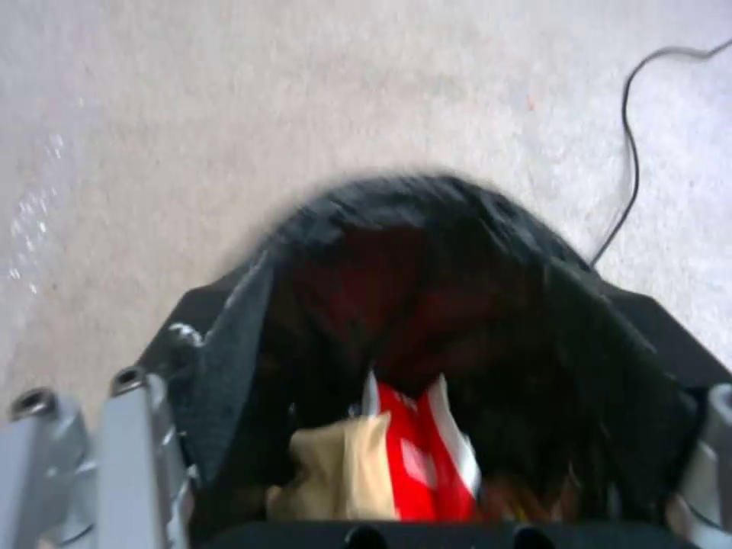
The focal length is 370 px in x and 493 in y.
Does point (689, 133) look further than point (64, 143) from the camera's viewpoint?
Yes

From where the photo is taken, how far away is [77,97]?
1.838 feet

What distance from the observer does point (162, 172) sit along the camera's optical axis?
0.53 m

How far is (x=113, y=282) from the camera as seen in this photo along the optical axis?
1.485ft

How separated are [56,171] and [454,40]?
28.91 inches

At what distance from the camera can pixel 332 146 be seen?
23.81 inches

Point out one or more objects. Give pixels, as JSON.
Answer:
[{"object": "trash bin", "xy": [427, 229]}]

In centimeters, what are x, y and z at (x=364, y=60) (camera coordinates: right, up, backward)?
(0.1, 31.3, -71.3)

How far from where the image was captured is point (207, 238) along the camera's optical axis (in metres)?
0.50

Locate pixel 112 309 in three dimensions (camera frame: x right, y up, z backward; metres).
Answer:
(-0.300, -0.028, -0.439)

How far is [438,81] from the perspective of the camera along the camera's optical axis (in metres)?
0.73

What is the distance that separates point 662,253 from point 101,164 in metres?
0.90

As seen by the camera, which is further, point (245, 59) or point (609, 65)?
point (609, 65)

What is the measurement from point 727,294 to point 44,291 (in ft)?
3.31

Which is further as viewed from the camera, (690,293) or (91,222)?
(690,293)

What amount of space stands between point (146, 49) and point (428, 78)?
19.90 inches

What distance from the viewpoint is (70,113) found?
1.788 feet

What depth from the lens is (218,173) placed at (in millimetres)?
545
